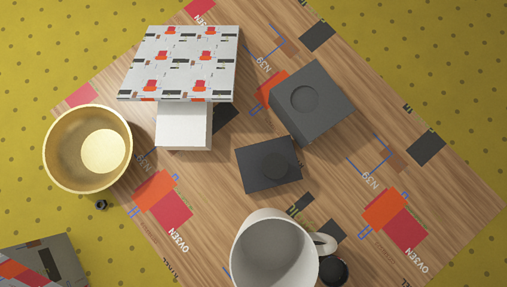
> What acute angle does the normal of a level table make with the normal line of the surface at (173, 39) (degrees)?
27
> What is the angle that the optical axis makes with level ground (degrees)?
82
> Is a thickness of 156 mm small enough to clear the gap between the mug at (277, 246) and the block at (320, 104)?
no
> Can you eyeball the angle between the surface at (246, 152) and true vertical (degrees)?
90
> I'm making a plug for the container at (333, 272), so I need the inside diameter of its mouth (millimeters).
35
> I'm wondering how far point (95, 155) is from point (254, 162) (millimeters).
224
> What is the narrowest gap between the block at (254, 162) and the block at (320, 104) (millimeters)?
5
